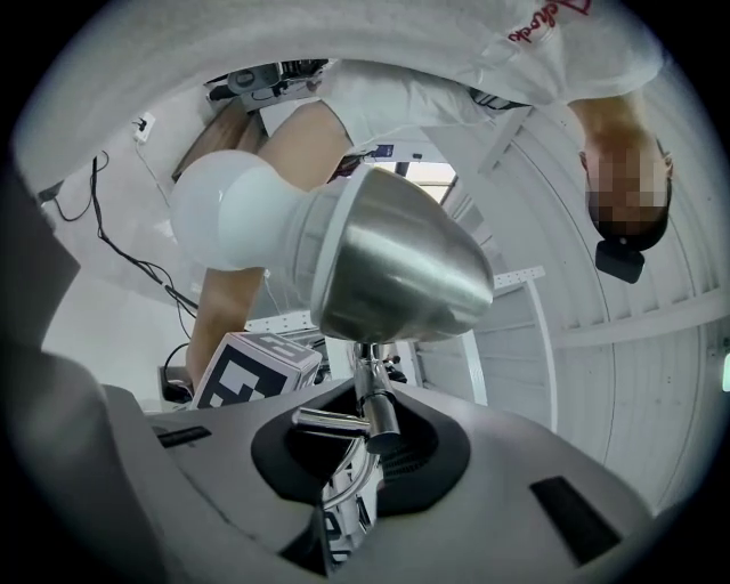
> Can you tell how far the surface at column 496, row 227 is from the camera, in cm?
142.8 cm
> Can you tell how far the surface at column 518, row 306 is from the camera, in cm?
65.4 cm
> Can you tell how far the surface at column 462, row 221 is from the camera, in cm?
487.4 cm
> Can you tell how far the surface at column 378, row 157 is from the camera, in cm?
295.7 cm
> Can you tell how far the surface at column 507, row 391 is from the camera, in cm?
73.5 cm
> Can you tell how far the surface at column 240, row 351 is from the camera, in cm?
9.6 cm
